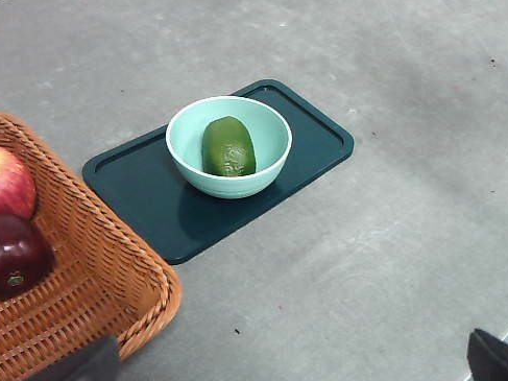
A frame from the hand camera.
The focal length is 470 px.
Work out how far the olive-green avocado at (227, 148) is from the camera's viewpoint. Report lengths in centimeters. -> approximately 46.0 cm
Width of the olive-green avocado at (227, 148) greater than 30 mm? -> yes
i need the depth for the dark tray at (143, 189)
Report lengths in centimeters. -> approximately 48.1 cm
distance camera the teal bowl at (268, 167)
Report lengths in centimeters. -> approximately 44.6 cm
